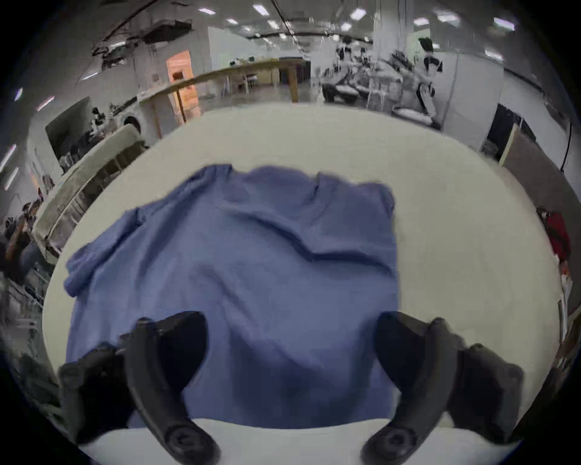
depth at the spot at pixel (159, 178): 0.28 meters
the spot at pixel (364, 105) vs the spot at pixel (155, 268) farther: The spot at pixel (364, 105)
lens-to-spot at pixel (440, 231) distance: 0.16 meters
the spot at pixel (260, 126) depth: 0.40 meters
lens-to-spot at pixel (205, 201) distance: 0.17 meters
distance from camera to the spot at pixel (178, 179): 0.26 meters
